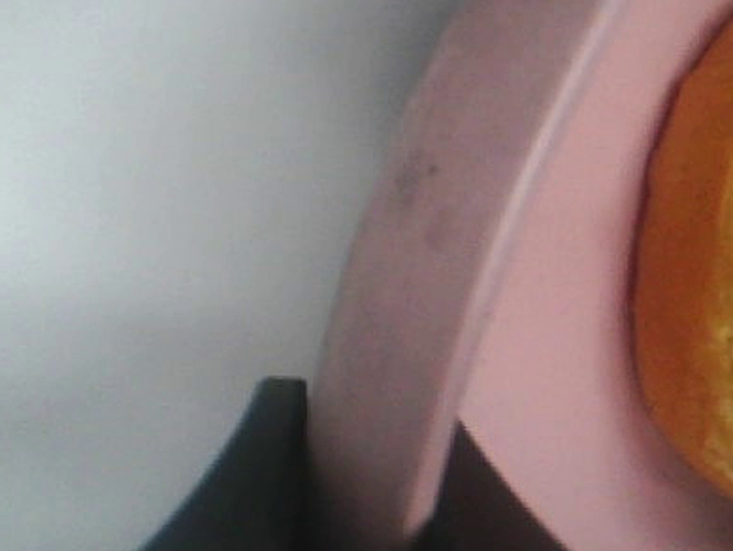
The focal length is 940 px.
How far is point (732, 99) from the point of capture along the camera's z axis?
0.136 m

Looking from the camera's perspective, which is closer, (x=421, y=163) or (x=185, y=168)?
(x=421, y=163)

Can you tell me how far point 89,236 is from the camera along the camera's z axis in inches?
7.48

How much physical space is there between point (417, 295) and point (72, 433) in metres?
0.135

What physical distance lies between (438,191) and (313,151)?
14.0cm

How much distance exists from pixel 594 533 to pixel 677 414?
0.94 inches

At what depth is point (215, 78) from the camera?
20.1cm

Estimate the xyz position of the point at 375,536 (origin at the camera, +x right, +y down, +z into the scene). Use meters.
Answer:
(0.001, 0.023, 0.084)

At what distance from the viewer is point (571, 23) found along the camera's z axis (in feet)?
0.263

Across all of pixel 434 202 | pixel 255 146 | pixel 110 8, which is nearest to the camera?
pixel 434 202

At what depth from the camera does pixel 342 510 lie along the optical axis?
0.290ft

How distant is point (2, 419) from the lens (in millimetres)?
187

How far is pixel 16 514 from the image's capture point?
0.635 ft

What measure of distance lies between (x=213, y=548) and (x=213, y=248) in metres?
0.136

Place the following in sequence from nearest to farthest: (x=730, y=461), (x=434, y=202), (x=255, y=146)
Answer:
(x=434, y=202), (x=730, y=461), (x=255, y=146)

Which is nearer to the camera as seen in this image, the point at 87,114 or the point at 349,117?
the point at 87,114

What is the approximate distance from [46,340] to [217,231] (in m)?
0.044

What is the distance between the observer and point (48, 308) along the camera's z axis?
0.188 m

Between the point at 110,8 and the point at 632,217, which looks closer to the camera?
the point at 632,217

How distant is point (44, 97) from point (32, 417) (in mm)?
64

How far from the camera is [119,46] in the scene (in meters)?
0.185

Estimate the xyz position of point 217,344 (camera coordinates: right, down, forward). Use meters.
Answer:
(-0.034, 0.016, 0.217)

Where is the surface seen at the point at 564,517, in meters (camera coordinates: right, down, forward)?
(0.030, 0.036, 0.147)
